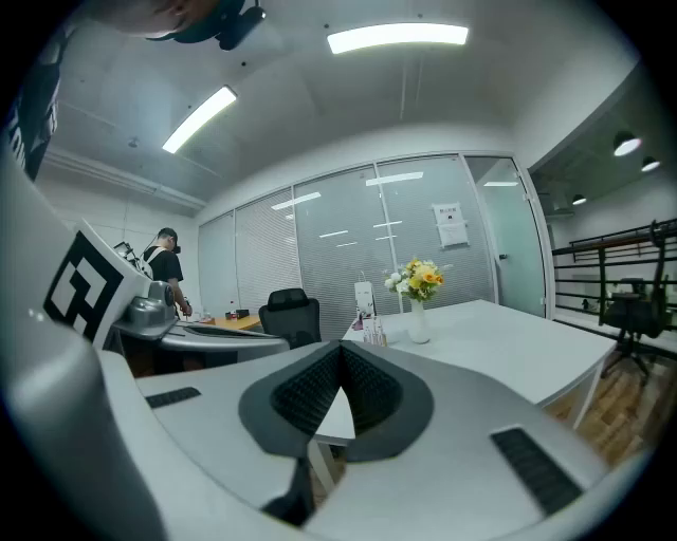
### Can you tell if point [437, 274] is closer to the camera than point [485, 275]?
yes

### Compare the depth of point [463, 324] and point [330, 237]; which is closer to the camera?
point [463, 324]

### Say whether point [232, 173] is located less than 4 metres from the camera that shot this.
yes

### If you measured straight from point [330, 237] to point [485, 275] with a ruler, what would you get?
1.73 metres

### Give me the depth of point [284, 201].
1.99 metres

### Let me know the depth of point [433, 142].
1.50 metres

